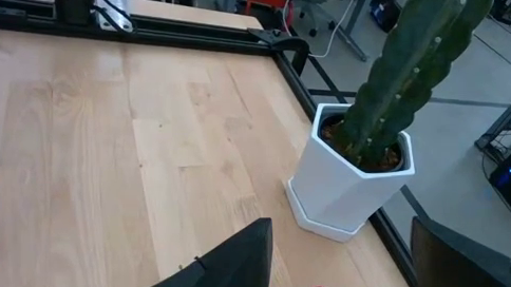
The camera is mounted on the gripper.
In the camera's view, which way, left or right, should the green cactus be pushed to move it away from the gripper?
A) left
B) right
B
Suppose the picture is shown in a mirror. Does the white pot at [338, 193] then appear on the left?
A) yes
B) no
A
Judging by the camera image, is 'the gripper is not to the left of the green cactus' true or false?
A) true
B) false
B
